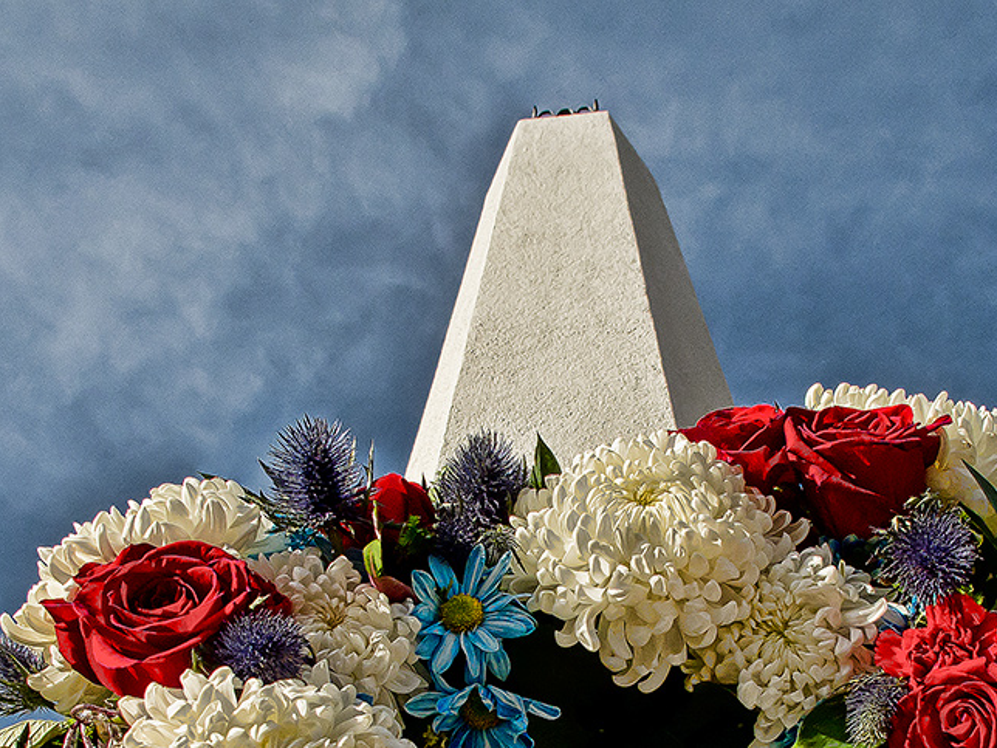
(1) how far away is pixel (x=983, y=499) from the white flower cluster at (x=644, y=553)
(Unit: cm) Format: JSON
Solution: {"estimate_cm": 16.0}
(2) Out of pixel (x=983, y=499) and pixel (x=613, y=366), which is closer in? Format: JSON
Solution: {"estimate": "pixel (x=983, y=499)"}
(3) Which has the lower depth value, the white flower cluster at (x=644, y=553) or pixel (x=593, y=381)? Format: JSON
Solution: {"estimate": "white flower cluster at (x=644, y=553)"}
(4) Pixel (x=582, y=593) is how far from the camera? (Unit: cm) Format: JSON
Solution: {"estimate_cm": 49.7}
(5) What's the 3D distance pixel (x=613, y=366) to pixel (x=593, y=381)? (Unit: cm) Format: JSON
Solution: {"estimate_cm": 1.5}
